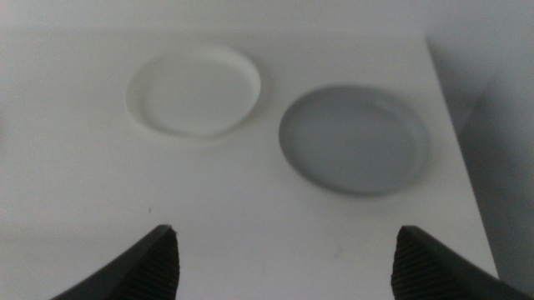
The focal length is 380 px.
**Scanning sideways across the image, starting from which edge, left or right, would the grey bowl located at [355, 137] turn up sooner?
1: right
2: left**
1

**If the robot was trying to centre the grey bowl located at [355, 137], did its aim overshoot to the left?
1: yes
2: no**
1

